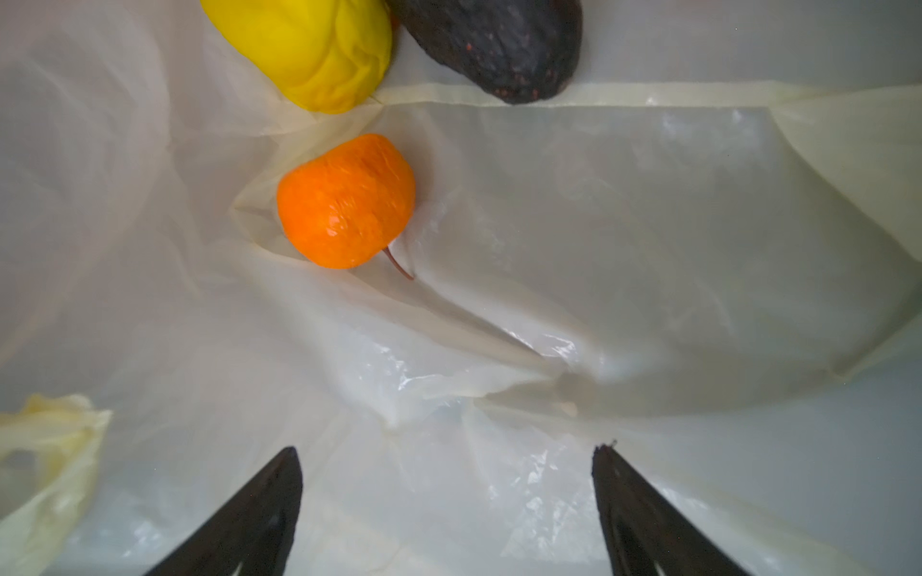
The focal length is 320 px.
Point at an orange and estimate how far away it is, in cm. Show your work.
Position in the image: (347, 197)
Endpoints: (287, 237), (412, 173)
Size in the image = sqrt((412 - 287)^2 + (237 - 173)^2) = 140 px
Actual size ≈ 6.0 cm
Depth = focal length * actual size / size in the image = 320 * 6.0 / 140 = 13.7 cm
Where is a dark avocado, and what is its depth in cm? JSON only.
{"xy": [510, 42], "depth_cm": 11.2}
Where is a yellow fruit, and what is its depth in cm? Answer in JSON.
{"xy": [318, 44], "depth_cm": 12.9}
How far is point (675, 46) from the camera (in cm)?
12.8
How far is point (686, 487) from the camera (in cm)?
15.4
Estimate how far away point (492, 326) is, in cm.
16.9
